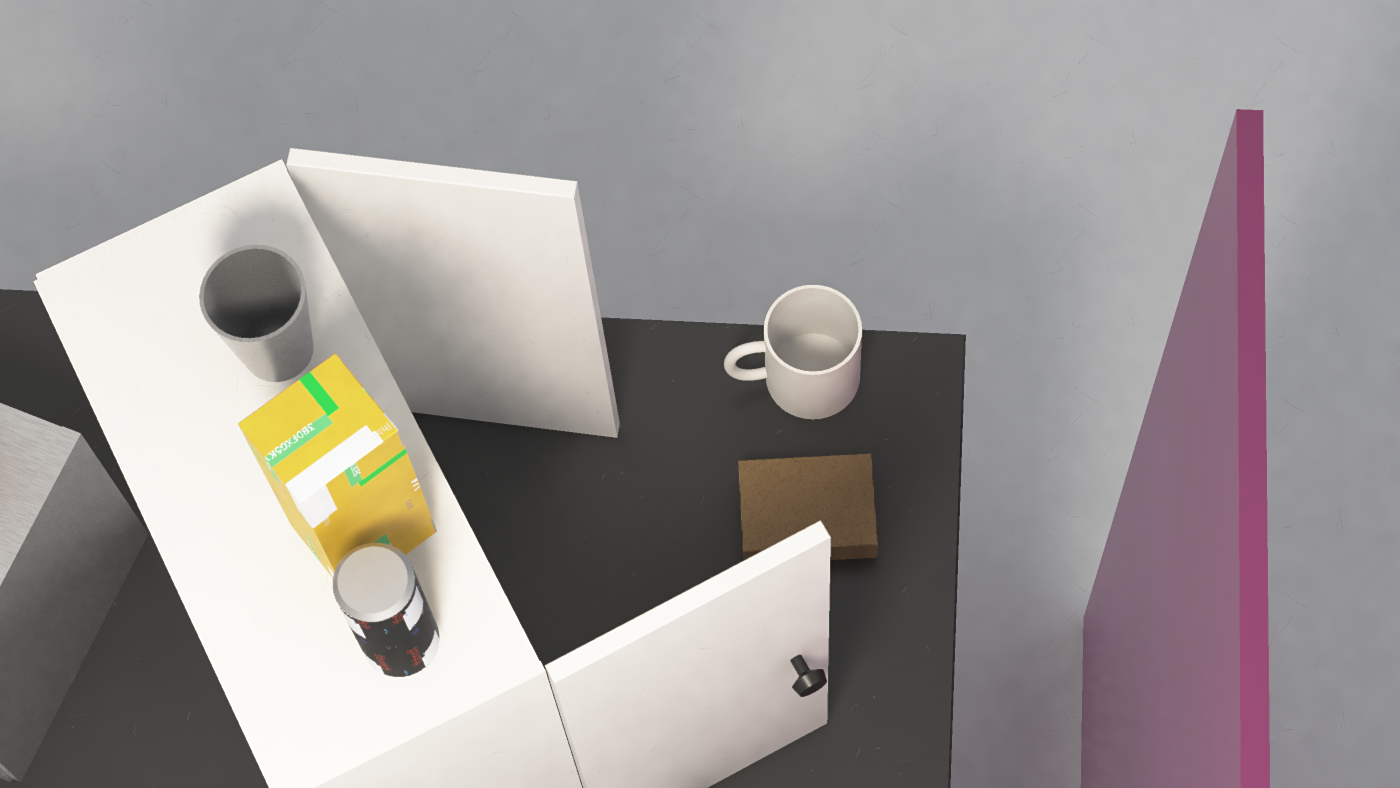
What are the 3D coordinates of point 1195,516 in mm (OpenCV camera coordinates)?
(397, 98, 2209)

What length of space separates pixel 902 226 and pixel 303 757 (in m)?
1.743

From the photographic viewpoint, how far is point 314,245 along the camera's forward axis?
6.547 ft

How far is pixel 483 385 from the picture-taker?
7.800ft

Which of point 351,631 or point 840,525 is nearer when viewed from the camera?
point 351,631

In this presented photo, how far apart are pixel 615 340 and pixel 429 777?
637 millimetres

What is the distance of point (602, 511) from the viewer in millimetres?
2425

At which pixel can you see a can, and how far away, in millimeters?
(386, 609), 1748 millimeters

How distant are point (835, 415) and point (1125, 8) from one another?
1295mm

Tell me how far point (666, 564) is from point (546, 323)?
287 mm

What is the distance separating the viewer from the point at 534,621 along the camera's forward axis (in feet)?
7.838

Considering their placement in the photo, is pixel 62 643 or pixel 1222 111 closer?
pixel 62 643

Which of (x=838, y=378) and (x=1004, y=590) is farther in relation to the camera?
(x=1004, y=590)

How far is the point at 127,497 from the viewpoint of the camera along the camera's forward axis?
2.447 m

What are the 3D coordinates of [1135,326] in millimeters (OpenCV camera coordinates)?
(536, -83, 3389)

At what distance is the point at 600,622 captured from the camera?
238.6 cm

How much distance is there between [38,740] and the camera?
7.732 feet

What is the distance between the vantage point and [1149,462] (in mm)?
2584
